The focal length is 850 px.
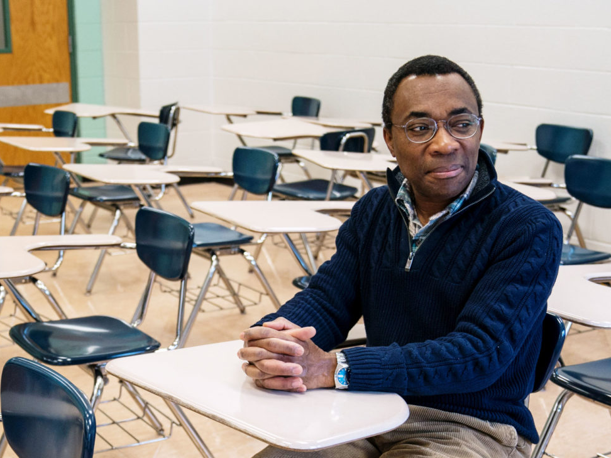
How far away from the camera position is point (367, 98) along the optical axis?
6.15 m

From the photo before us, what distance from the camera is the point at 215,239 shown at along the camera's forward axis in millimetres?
3384

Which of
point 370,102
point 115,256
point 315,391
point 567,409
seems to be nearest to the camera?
point 315,391

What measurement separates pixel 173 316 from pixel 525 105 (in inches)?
99.5

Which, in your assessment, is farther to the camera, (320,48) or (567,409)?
(320,48)

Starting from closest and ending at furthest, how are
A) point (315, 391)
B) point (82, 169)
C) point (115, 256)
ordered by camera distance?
point (315, 391) → point (82, 169) → point (115, 256)

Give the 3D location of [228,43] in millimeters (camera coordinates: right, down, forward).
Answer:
(-665, -1606, 7330)

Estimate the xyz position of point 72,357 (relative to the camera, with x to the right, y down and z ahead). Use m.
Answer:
(-0.64, 0.35, 2.30)

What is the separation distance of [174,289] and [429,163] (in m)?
2.91

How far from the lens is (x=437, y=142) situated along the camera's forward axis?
1.60m

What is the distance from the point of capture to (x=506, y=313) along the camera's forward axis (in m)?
1.54

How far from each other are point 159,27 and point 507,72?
10.5ft

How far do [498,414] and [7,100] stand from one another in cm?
621

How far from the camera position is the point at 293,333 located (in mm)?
1516

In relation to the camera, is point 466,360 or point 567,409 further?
point 567,409

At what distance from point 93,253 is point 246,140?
252cm

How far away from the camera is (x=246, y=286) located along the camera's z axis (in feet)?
14.2

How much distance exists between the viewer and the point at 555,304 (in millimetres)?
2245

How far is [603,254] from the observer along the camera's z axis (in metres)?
3.70

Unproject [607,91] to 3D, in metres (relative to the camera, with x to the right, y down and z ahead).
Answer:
(1.61, -0.74, 4.70)

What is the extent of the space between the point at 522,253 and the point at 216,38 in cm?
623

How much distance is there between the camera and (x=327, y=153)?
4.56 metres

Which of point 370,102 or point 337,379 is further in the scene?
point 370,102
